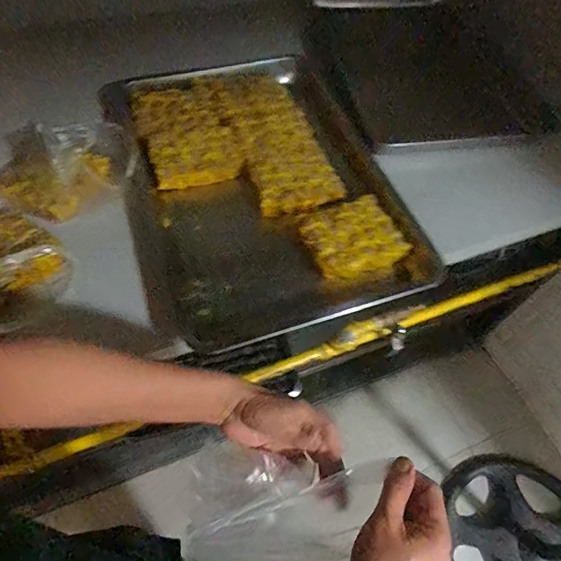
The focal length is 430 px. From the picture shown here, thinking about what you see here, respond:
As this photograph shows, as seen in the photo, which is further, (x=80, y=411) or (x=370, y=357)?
(x=370, y=357)

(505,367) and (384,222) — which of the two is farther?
(505,367)

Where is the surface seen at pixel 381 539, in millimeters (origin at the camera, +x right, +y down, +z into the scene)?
(80, 203, 336)

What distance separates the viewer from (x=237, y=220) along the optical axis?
68.6 centimetres

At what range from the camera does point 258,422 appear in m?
0.387

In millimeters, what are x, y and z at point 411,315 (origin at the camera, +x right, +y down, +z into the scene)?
(227, 61, 740)

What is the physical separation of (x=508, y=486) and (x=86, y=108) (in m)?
1.476

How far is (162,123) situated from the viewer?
75.6 centimetres

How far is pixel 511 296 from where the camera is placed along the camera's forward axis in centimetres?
133.9

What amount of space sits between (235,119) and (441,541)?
694mm

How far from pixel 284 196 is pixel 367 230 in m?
0.144

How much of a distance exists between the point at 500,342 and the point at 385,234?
961 mm

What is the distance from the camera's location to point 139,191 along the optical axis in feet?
2.314

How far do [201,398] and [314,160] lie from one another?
0.491 meters

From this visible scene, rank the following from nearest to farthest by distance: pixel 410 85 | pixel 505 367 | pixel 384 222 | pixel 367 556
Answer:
pixel 367 556
pixel 384 222
pixel 410 85
pixel 505 367

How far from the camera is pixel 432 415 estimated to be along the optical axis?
1372 millimetres

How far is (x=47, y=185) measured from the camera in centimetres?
65.3

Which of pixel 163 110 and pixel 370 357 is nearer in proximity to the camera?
pixel 163 110

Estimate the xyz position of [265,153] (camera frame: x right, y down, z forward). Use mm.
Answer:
(-26, -220, 744)

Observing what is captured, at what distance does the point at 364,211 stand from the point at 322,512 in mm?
445

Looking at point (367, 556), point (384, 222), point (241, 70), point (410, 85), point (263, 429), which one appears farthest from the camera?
point (241, 70)

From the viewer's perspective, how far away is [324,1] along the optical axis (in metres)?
0.960

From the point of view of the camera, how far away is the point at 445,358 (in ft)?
4.635
